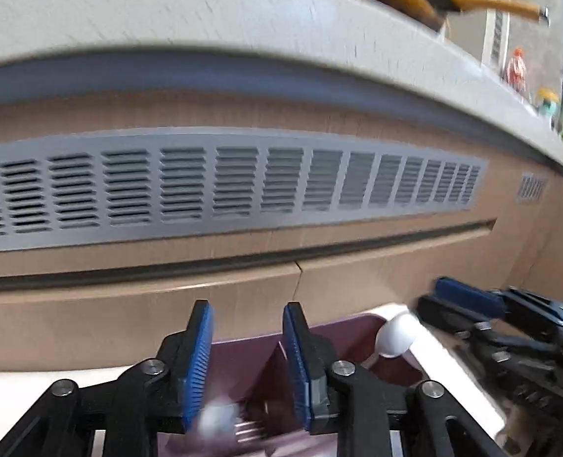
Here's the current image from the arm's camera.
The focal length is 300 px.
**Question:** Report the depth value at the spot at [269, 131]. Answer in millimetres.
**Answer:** 200

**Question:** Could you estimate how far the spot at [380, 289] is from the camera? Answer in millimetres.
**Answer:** 380

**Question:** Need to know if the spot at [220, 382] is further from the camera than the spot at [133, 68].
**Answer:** yes

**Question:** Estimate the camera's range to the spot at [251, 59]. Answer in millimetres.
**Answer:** 169

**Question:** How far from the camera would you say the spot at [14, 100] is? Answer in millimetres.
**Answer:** 113

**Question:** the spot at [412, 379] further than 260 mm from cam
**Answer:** no

